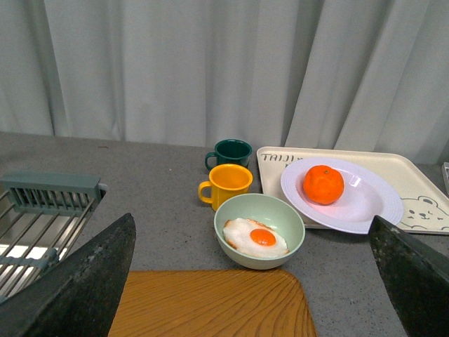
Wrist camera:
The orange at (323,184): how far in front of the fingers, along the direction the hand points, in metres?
Approx. 0.354 m
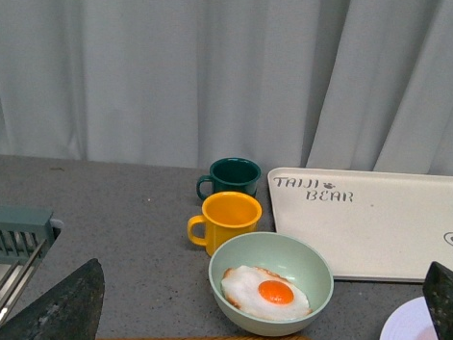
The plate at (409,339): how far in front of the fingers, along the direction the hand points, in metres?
Approx. 0.186 m
